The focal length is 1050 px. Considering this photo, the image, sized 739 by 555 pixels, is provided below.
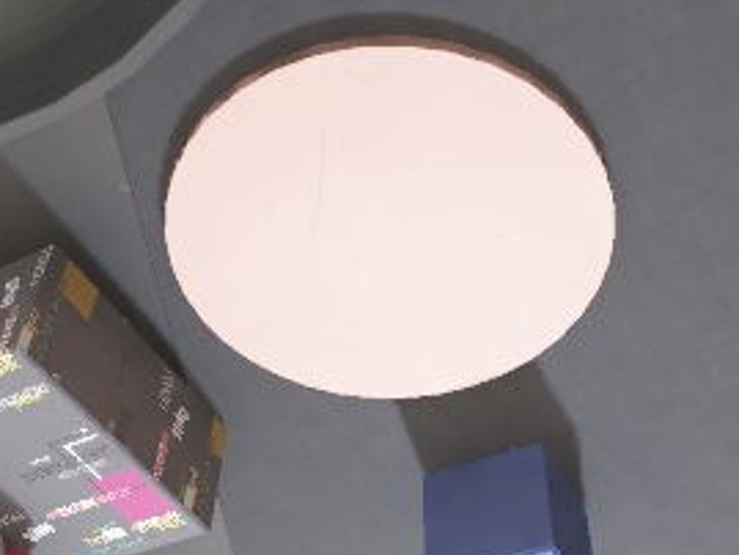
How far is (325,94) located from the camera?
214mm

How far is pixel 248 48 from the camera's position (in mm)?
212

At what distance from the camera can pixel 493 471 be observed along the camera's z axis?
0.940 feet

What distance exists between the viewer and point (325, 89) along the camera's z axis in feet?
0.699

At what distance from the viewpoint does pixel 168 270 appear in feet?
0.822

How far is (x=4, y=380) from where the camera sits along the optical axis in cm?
22.5

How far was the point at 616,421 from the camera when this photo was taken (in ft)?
0.924

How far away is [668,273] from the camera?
0.812ft
